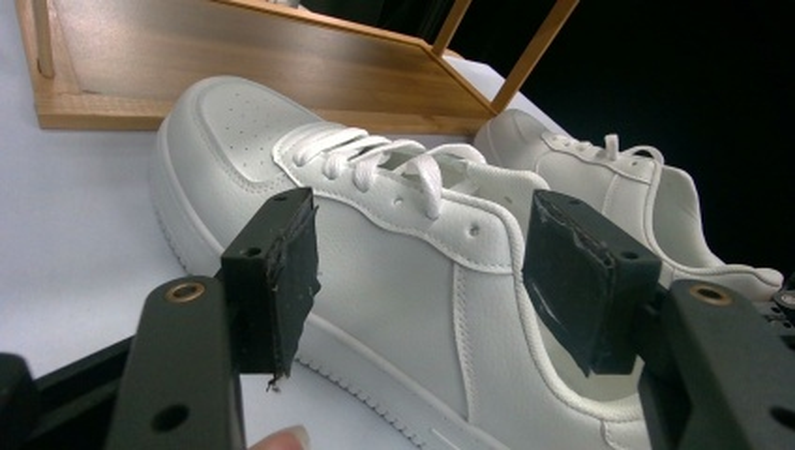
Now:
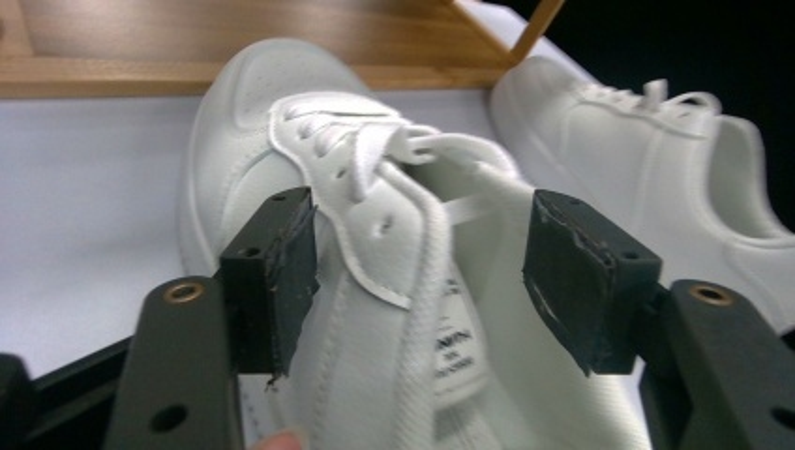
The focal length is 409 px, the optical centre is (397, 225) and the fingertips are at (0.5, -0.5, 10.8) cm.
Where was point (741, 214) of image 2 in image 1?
[685, 248]
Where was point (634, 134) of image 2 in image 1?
[596, 178]
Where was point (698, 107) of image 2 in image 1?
[645, 158]
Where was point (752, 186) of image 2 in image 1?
[693, 226]
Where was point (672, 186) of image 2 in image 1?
[627, 223]
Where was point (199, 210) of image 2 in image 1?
[209, 228]
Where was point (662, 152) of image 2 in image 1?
[619, 195]
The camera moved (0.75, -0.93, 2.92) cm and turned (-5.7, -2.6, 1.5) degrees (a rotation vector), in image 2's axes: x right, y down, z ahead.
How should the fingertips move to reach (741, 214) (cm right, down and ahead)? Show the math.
Match in image 1: (685, 248)
Lens distortion: small
Without the rotation = (685, 248) rotated by (5.7, 2.6, -1.5) degrees = (714, 199)
Disparity in x = 714 − 741 = -27 px
Pixels from centre = 714 − 397 = 317 px
Depth = (focal length × move right − pixels from centre × move ahead) / disparity = (409 × 0.75 − 317 × 2.92) / (-27) = (306.75 − 925.64) / (-27) = -618.89 / (-27) = 22.9 cm
Right of the camera ≈ 19.5 cm
Down from the camera ≈ -0.6 cm
From the fingertips = (right, down, depth) − fingertips = (19.5, -0.6, 22.9) − (0.5, -0.5, 10.8) = (19.0, -0.1, 12.1) cm
If I closed now, would that point be between the fingertips? no
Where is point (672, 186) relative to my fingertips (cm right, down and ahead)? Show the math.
Match in image 1: (627, 223)
Lens distortion: small
Without the rotation = (627, 223) rotated by (5.7, 2.6, -1.5) degrees = (653, 175)
Disparity in x = 653 − 672 = -19 px
Pixels from centre = 653 − 397 = 256 px
Depth = (focal length × move right − pixels from centre × move ahead) / disparity = (409 × 0.75 − 256 × 2.92) / (-19) = (306.75 − 747.52) / (-19) = -440.77 / (-19) = 23.2 cm
Right of the camera ≈ 15.8 cm
Down from the camera ≈ -2.2 cm
From the fingertips = (right, down, depth) − fingertips = (15.8, -2.2, 23.2) − (0.5, -0.5, 10.8) = (15.3, -1.7, 12.4) cm
If I closed now, would that point be between the fingertips? no
